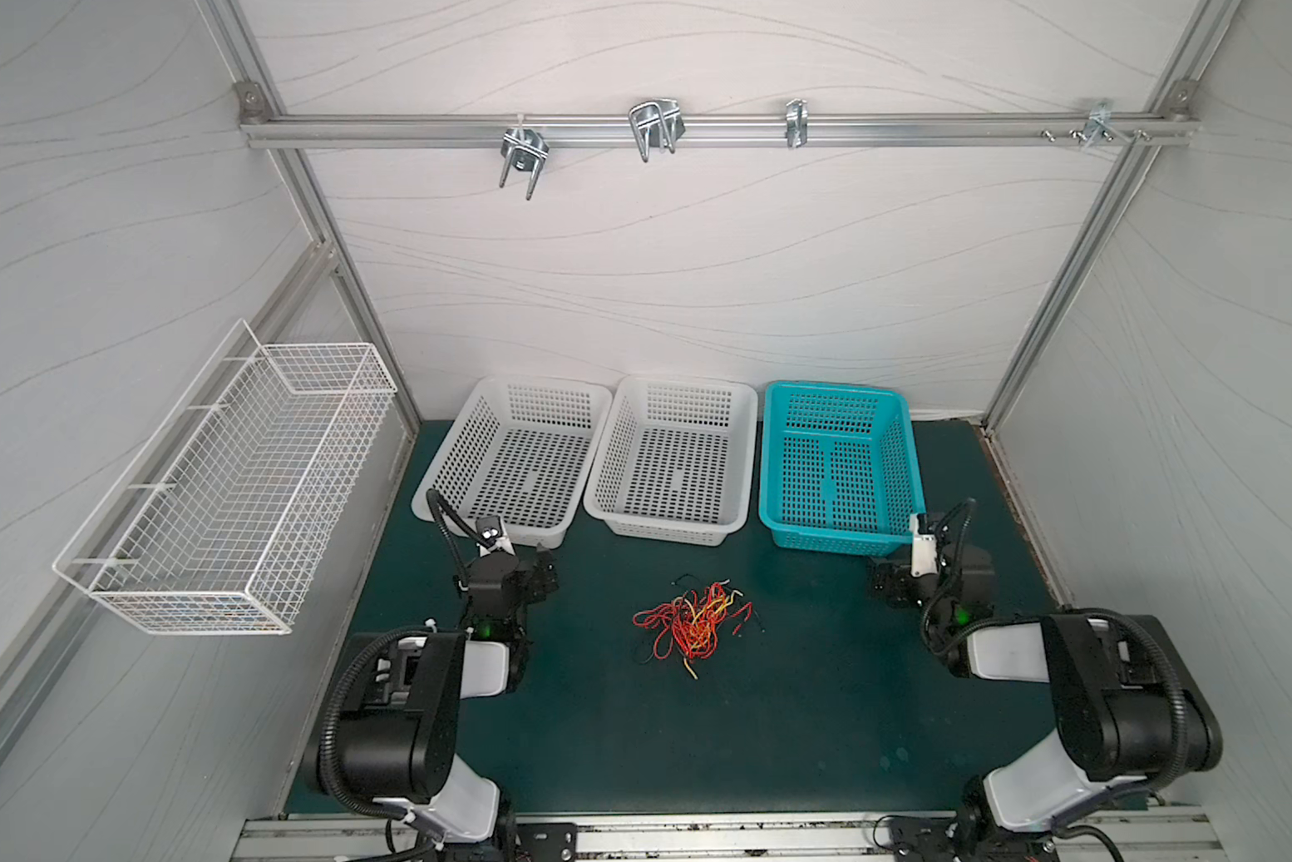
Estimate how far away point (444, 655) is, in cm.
49.7
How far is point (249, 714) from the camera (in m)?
0.789
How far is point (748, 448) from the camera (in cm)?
106.5
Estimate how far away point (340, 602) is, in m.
1.021
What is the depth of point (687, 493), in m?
1.125
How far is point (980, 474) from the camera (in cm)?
119.5
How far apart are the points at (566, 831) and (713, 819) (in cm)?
18.8
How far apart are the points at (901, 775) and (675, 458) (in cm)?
64.7
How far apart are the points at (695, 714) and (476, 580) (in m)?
0.377
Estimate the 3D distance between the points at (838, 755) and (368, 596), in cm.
77.5
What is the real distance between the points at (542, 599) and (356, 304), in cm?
59.8
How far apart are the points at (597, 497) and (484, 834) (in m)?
0.518
